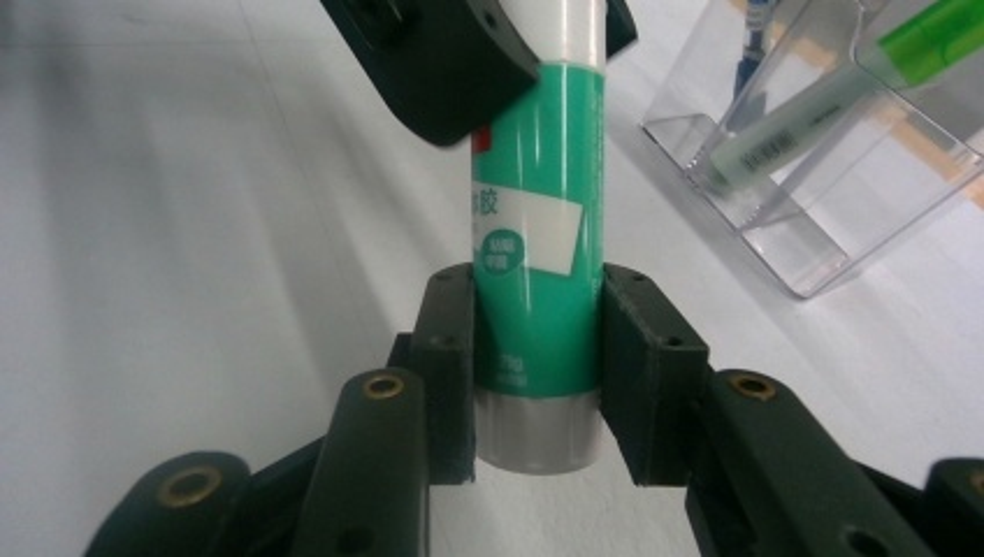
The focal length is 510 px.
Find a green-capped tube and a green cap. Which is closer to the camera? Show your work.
Green-capped tube: pixel (537, 149), depth: about 8.8 cm
Green cap: pixel (941, 35), depth: about 19.1 cm
Compare the depths: 8.8 < 19.1
Closer to the camera: green-capped tube
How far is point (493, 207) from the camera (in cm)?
9.2
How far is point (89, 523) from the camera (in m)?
0.121
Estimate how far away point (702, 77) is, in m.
0.241
